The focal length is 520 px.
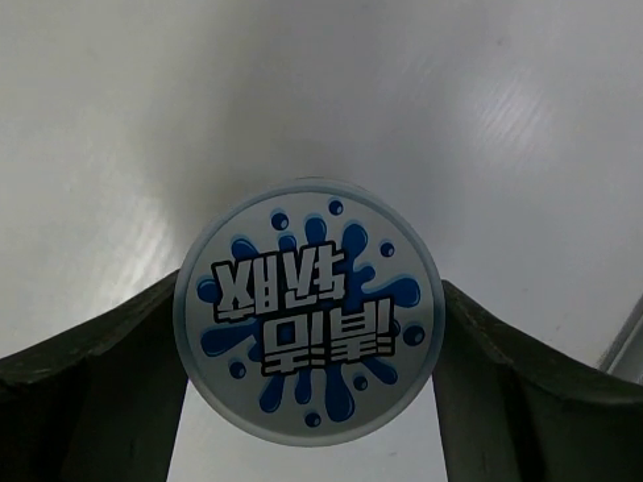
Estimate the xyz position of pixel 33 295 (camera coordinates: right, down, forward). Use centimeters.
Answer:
(-11.7, 2.2, 21.3)

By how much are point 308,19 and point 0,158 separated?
0.432 ft

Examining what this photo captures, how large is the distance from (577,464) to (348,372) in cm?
9.3

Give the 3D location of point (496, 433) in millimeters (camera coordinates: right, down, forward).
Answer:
(11, 12, 31)

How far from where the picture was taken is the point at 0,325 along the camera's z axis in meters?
0.21

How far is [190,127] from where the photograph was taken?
20.8 centimetres

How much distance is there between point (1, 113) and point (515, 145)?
0.696 ft

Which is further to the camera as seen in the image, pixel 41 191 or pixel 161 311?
pixel 41 191

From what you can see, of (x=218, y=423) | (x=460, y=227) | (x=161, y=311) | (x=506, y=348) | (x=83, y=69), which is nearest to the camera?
(x=218, y=423)

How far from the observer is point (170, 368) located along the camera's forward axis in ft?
0.27

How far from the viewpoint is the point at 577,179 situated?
0.24m

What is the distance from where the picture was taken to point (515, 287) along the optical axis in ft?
0.81

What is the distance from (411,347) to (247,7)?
5.89 inches

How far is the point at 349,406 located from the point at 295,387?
0.044 feet

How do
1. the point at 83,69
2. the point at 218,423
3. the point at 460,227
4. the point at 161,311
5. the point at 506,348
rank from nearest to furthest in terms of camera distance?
the point at 218,423 → the point at 506,348 → the point at 161,311 → the point at 83,69 → the point at 460,227

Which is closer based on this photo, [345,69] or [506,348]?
[506,348]

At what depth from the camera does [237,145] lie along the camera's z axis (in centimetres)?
21.2

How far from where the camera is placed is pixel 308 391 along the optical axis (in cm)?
12.1

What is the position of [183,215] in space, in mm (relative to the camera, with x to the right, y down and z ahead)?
(-57, -11, 215)

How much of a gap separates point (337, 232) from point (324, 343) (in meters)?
0.03

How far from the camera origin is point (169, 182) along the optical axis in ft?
0.69

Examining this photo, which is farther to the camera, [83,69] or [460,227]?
[460,227]

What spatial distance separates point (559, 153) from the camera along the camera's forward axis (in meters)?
0.23
